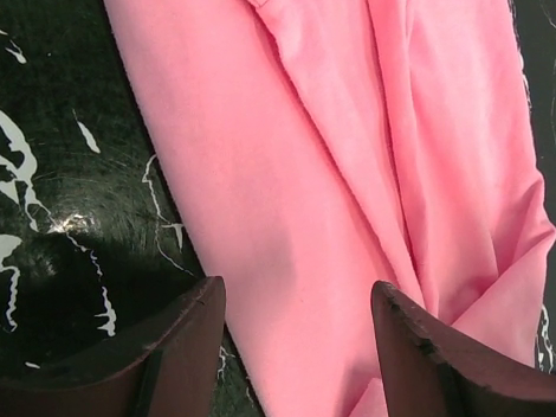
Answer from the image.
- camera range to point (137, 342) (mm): 90
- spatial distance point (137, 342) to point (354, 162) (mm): 122
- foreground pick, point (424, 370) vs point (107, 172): point (424, 370)
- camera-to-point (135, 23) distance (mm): 147
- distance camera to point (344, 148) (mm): 185
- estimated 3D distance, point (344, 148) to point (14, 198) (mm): 115
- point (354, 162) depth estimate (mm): 187
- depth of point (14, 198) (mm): 134
